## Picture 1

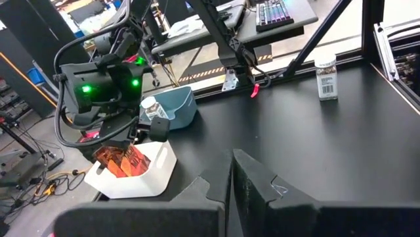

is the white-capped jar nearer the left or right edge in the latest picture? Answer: right
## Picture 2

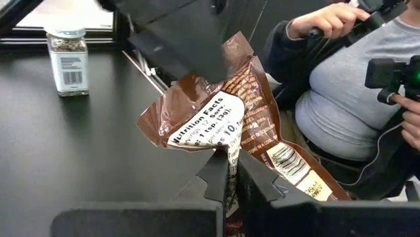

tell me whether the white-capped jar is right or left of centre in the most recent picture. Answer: left
